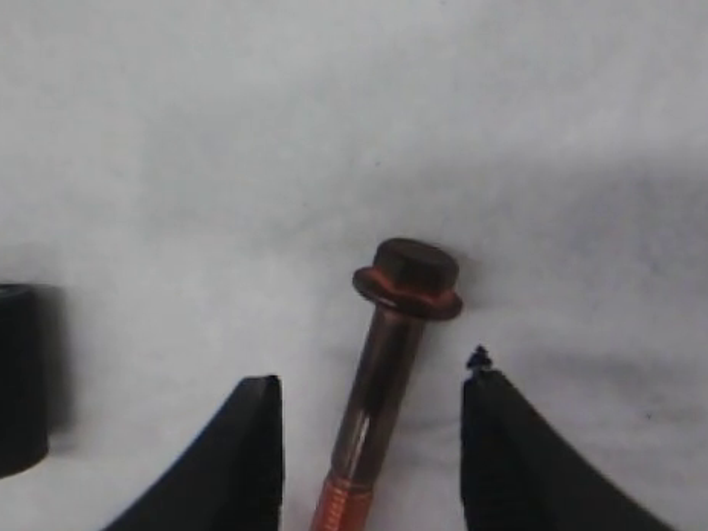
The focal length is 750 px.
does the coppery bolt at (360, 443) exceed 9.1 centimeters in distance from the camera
yes
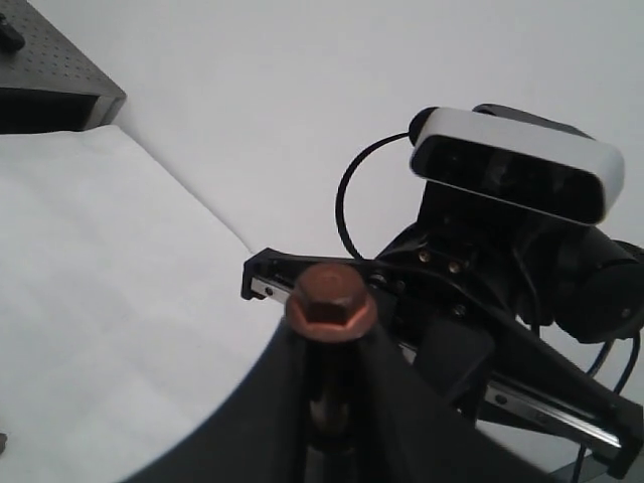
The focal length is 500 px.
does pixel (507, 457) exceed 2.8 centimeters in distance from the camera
yes
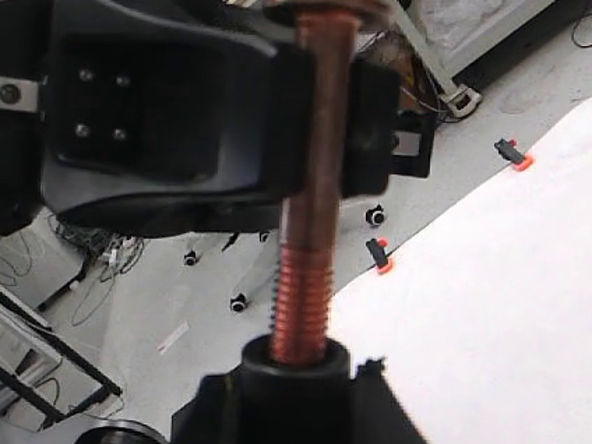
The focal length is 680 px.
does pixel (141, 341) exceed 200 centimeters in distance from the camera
yes
